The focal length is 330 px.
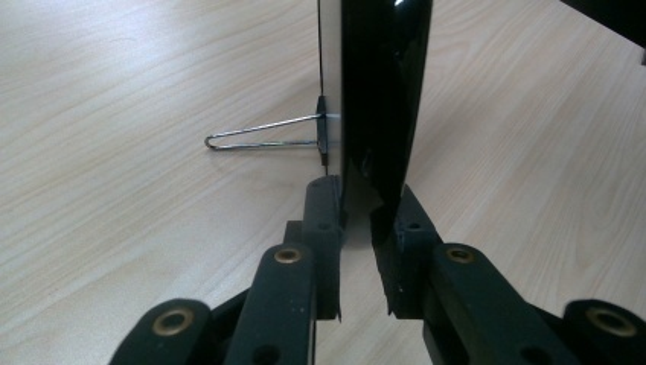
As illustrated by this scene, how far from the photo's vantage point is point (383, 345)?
16.7 centimetres

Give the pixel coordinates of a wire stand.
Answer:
(262, 137)

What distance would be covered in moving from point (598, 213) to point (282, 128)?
0.236 m

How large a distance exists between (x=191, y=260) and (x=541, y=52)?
14.90 inches

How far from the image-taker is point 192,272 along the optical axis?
0.551ft

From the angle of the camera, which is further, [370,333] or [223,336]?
[370,333]

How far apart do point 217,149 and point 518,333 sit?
189 mm

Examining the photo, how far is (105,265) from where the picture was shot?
0.533 ft

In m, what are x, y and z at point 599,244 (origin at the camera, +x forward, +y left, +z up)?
(0.225, -0.189, -0.042)

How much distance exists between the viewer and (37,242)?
0.162 m

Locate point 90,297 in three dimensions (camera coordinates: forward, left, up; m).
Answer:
(0.154, 0.110, -0.054)

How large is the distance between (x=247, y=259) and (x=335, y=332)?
5.9 cm

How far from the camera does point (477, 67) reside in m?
0.303

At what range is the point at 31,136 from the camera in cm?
18.9

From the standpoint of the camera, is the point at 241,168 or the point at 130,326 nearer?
the point at 130,326

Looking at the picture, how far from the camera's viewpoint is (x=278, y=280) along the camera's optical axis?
0.065 m

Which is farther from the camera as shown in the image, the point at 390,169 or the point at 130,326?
the point at 130,326

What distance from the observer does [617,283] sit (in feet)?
0.694
